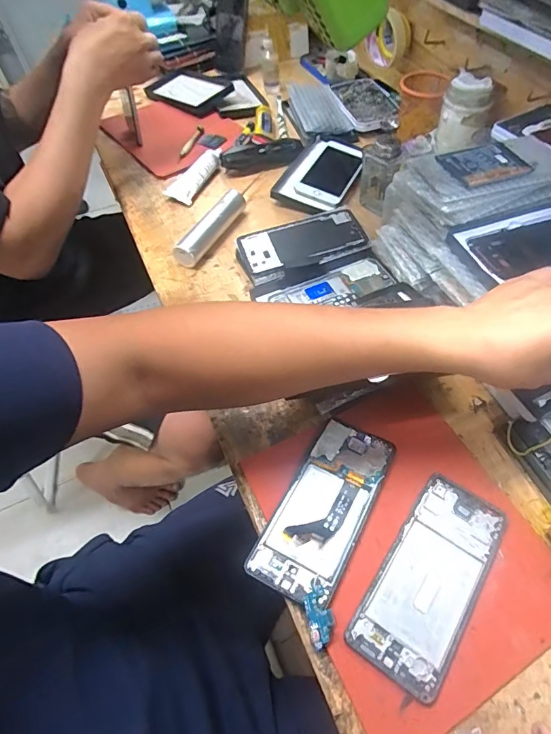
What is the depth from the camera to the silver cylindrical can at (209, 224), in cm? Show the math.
Edges: (243, 196), (178, 263)
True size parallel to the image plane ≈ 13.1 cm
Size in the image = √((243 − 178)² + (263 − 196)²) = 93 px
Focal length ≈ 430 px
Distance = focal length × true size / size in the image = 430 × 13.1 / 93 = 60.6 cm
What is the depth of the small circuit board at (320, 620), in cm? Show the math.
Edges: (312, 585), (326, 648)
True size parallel to the image plane ≈ 5.0 cm
Size in the image = √((326 − 312)² + (648 − 585)²) = 65 px
Distance = focal length × true size / size in the image = 430 × 5.0 / 65 = 33.1 cm
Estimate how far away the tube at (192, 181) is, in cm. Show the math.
Edges: (220, 149), (174, 201)
True size parallel to the image plane ≈ 11.1 cm
Size in the image = √((220 − 174)² + (201 − 149)²) = 69 px
Distance = focal length × true size / size in the image = 430 × 11.1 / 69 = 69.2 cm
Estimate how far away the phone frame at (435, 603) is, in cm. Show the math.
Edges: (482, 499), (386, 676)
True size parallel to the image plane ≈ 16.9 cm
Size in the image = √((482 − 386)² + (676 − 499)²) = 201 px
Distance = focal length × true size / size in the image = 430 × 16.9 / 201 = 36.2 cm
